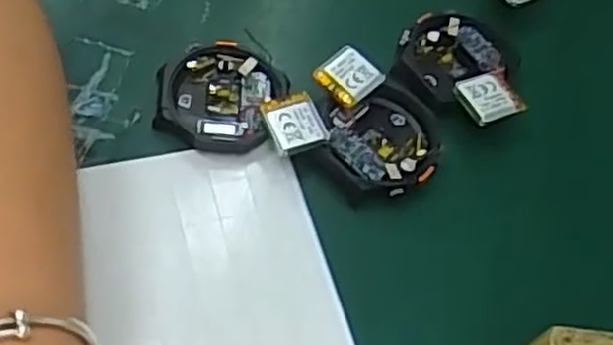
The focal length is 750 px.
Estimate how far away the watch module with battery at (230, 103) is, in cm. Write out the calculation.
Edge pixels: (153, 122), (323, 123)
Real size ≈ 6.9 cm
Size in the image = √((323 - 153)² + (123 - 122)²) = 170 px
Distance from the camera = focal length × real size / size in the image = 750 × 6.9 / 170 = 30.4 cm
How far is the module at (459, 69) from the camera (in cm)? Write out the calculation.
Edge pixels: (391, 70), (509, 70)
Real size ≈ 5.0 cm
Size in the image = 509 - 391 = 118 px
Distance from the camera = focal length × real size / size in the image = 750 × 5.0 / 118 = 31.8 cm
